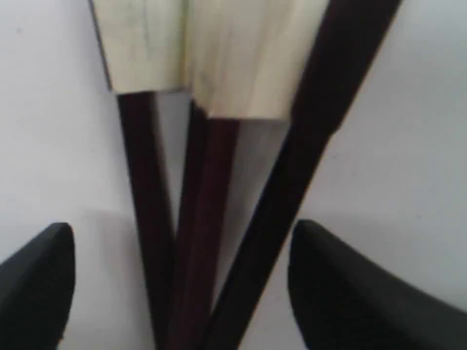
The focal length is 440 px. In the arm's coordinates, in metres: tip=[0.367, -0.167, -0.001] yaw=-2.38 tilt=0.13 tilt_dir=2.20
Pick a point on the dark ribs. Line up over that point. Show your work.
Dark ribs: at (204, 203)
Spot straight below the gripper: (180, 255)
Gap right in the picture: about 0.005 m
Gap up in the picture: about 0.020 m
Picture right, in the arm's axes = (cos(yaw), sin(yaw)) = (cos(-2.38), sin(-2.38)) = (-0.724, -0.690)
Picture up, in the arm's axes = (-sin(yaw), cos(yaw)) = (0.690, -0.724)
Move = gap right * picture right + gap up * picture up = 0.005 * (-0.724, -0.690) + 0.020 * (0.690, -0.724) = (0.010, -0.018) m
Goal = tip + move = (0.367, -0.167) + (0.010, -0.018) = (0.377, -0.185) m
Length of the move = sqrt(0.010^2 + (-0.018)^2) = 0.021 m
Lined up already (within 0.02 m)? 0.021 >= 0.02, so no
